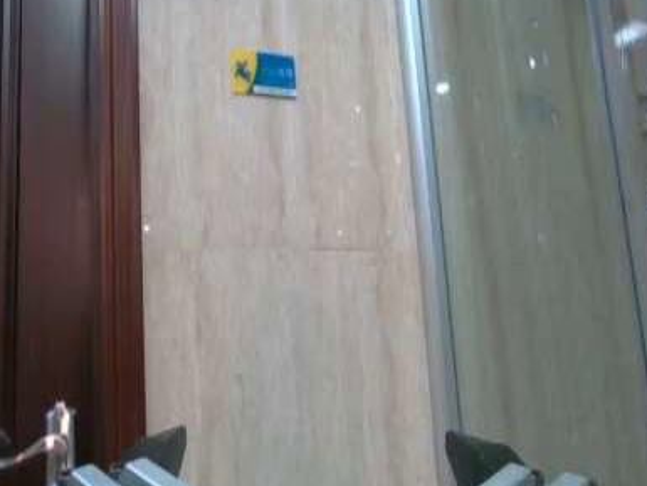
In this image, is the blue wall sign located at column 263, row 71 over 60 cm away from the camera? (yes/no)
yes

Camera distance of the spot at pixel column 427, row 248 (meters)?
It's roughly 1.045 m from the lens.

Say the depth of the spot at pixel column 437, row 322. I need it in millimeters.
1009 mm.

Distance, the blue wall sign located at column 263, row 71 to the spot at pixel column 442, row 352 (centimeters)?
~50.0 cm

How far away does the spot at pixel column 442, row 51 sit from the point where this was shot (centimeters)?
Its depth is about 110.3 cm.

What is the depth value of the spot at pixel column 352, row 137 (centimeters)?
Close to 104.2 cm.

